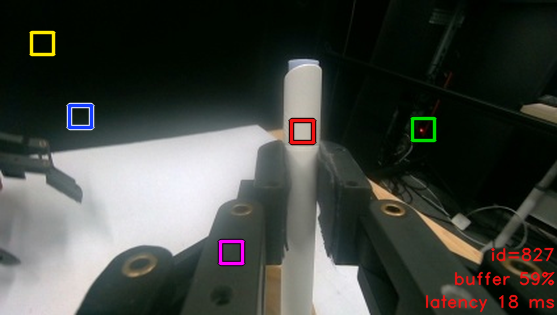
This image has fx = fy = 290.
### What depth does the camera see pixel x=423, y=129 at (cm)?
187.9

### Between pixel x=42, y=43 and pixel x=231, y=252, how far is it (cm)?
55.6

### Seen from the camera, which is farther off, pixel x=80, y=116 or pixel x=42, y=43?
pixel x=80, y=116

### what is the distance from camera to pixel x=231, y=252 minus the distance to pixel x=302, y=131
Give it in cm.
-4.4

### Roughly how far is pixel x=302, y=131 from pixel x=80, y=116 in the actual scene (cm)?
55.7

